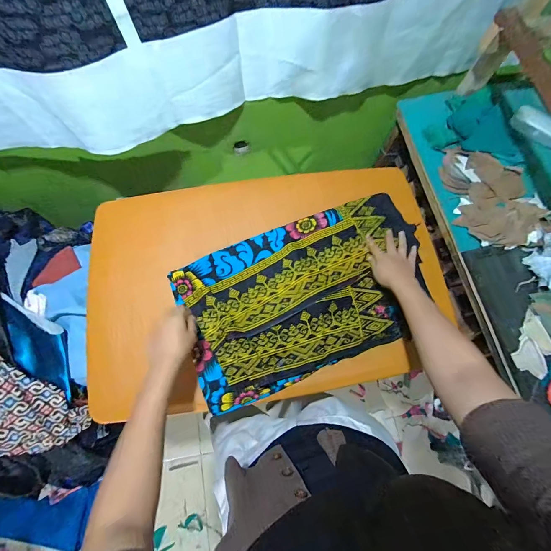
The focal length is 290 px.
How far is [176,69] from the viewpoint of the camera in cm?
68.9

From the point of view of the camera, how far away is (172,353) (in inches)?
17.25

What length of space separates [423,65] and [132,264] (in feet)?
3.133

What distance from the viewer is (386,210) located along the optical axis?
2.167 ft

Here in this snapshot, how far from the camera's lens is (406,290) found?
493 mm

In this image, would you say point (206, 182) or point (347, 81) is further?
point (206, 182)

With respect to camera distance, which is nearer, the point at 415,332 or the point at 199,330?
the point at 415,332

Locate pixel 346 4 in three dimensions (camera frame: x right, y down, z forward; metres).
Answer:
(0.155, -0.597, 0.634)

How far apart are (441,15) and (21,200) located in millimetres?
1424

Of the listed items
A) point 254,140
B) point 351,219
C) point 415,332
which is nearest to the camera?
point 415,332

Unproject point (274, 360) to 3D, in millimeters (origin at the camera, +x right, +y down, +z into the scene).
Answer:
(-3, 163, 549)

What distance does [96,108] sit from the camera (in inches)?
27.78

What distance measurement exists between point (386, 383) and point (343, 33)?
117.2cm

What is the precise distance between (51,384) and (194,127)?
0.844 m

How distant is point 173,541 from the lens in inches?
40.05

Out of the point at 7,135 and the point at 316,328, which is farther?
the point at 7,135

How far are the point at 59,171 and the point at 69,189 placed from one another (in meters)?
0.068

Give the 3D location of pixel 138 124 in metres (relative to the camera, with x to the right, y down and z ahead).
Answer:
(-0.371, -0.409, 0.778)

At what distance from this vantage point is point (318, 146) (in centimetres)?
107.7

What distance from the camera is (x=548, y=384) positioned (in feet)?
2.082

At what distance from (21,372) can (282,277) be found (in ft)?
2.186

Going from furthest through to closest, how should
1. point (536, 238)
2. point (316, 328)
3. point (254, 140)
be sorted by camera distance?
point (254, 140) → point (536, 238) → point (316, 328)

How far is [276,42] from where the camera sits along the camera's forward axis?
70.1 centimetres
